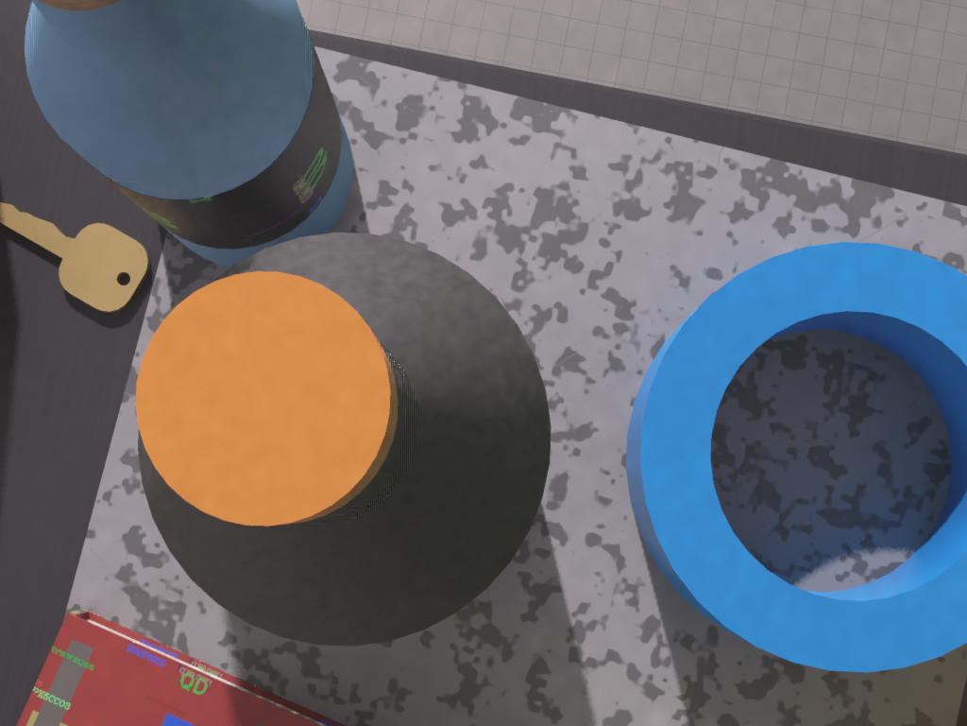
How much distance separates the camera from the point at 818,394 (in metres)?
0.51

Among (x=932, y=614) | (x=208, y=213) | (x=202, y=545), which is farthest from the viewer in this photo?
(x=932, y=614)

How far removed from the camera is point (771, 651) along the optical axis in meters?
0.45

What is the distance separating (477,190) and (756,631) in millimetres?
153

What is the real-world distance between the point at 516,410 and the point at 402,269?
0.03m

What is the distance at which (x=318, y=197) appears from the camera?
46.3cm

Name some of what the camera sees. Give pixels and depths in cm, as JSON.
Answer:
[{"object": "key", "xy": [88, 258], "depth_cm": 50.6}]

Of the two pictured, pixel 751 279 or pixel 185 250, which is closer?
pixel 751 279

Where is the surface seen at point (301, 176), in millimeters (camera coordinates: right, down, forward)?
(-45, -46, 428)

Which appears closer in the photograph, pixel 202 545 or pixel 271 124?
pixel 202 545

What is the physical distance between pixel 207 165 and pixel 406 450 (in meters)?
0.14

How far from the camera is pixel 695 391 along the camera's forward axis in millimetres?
457

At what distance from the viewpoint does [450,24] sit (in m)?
1.32

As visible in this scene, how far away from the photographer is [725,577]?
453 mm

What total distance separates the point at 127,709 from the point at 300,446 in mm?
299

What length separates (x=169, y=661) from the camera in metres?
0.48

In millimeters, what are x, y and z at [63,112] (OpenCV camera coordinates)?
(-87, -52, 360)

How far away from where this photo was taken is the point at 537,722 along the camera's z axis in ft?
1.63
